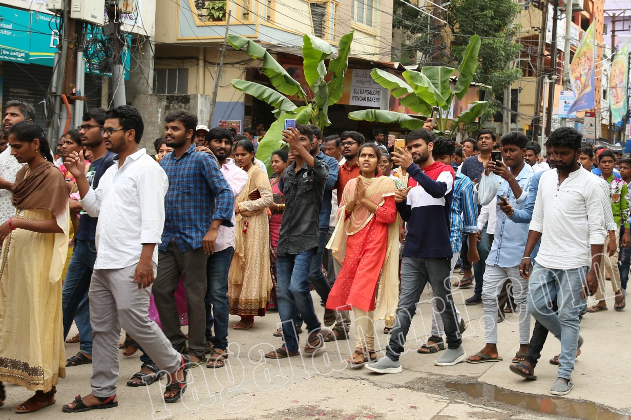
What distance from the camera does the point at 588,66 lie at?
26190 millimetres

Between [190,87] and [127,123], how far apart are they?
1328 centimetres

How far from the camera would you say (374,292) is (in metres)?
6.01

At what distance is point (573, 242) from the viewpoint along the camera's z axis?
18.0 ft

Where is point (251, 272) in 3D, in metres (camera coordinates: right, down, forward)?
(-0.61, 0.60, 7.28)

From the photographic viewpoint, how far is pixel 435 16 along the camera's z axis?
2152 centimetres

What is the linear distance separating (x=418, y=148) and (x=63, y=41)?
5.99 meters

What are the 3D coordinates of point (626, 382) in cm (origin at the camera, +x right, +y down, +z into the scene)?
(244, 136, 574)

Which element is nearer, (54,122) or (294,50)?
(54,122)

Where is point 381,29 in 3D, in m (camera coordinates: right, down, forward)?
(2.06, -5.67, 23.05)

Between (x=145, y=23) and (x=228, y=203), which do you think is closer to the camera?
(x=228, y=203)

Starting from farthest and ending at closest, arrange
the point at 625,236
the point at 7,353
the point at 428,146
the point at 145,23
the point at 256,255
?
the point at 145,23 > the point at 625,236 > the point at 256,255 > the point at 428,146 > the point at 7,353

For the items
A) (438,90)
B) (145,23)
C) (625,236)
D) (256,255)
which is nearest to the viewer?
(256,255)

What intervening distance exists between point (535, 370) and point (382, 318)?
1.37 m

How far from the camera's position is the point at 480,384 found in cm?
567

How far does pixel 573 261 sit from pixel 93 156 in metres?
3.71

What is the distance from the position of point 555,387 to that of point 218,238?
2.86 metres

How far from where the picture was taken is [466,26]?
24.7 metres

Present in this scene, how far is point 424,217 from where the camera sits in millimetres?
5994

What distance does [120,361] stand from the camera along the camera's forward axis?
251 inches

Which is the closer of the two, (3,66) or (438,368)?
(438,368)

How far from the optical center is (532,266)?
631 centimetres

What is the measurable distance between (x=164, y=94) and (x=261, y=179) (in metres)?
11.4
